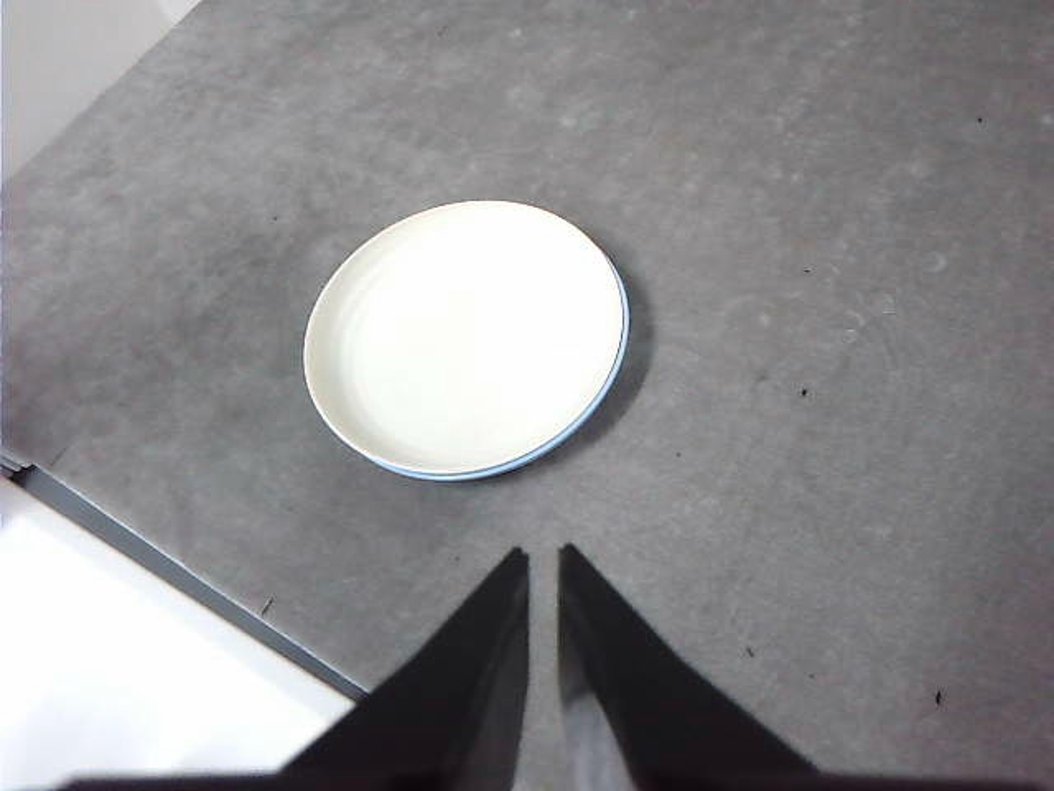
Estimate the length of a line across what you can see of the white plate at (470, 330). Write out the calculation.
Real size ≈ 19.9 cm
Opposite edges: (333, 429), (600, 251)
Size in the image = √((600 − 333)² + (429 − 251)²) = 321 px
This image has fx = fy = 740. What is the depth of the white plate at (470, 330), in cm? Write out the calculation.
Distance from the camera = focal length × real size / size in the image = 740 × 19.9 / 321 = 45.9 cm
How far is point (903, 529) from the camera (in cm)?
37.2
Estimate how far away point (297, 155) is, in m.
0.641
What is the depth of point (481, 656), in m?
0.086
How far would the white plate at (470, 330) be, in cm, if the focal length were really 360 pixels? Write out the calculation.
Distance from the camera = focal length × real size / size in the image = 360 × 19.9 / 321 = 22.3 cm
